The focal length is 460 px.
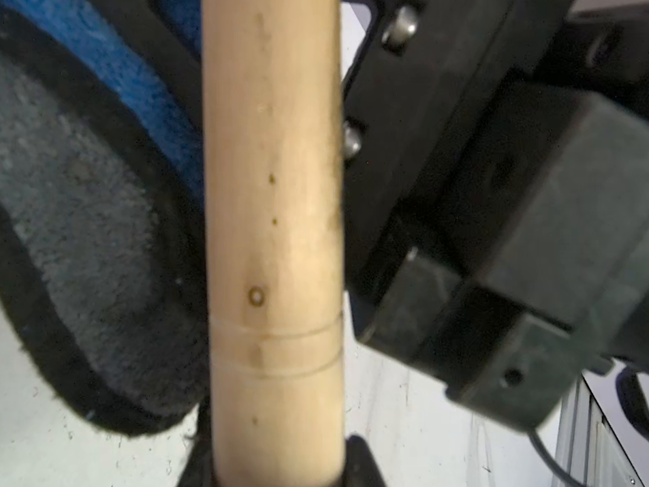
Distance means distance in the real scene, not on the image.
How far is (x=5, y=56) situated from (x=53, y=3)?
0.043 ft

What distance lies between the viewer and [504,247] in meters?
0.063

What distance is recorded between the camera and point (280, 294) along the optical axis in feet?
0.227

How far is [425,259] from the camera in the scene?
0.234ft

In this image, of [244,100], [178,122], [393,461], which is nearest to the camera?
[244,100]

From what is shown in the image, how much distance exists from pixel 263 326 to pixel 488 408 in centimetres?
3.5

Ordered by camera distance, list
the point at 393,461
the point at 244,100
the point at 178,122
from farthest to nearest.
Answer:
the point at 393,461, the point at 178,122, the point at 244,100

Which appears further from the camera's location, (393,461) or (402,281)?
(393,461)

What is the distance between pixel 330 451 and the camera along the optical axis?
3.09 inches

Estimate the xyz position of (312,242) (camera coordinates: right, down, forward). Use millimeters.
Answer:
(-2, 0, 70)

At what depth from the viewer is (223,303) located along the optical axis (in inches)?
2.81

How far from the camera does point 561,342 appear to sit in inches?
2.66

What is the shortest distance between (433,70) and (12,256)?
0.257 ft

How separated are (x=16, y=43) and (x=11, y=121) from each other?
12 mm

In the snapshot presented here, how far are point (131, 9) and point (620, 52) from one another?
82mm

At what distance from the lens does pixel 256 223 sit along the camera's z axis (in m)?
0.067

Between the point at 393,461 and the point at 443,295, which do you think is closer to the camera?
the point at 443,295

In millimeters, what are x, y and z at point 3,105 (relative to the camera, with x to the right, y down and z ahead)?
(-55, -22, 72)

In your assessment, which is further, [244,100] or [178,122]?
[178,122]

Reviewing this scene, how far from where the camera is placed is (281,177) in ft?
0.219

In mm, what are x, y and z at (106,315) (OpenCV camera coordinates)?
(-42, 13, 86)

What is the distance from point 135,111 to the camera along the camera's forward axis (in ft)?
0.272

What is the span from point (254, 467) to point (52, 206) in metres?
0.054
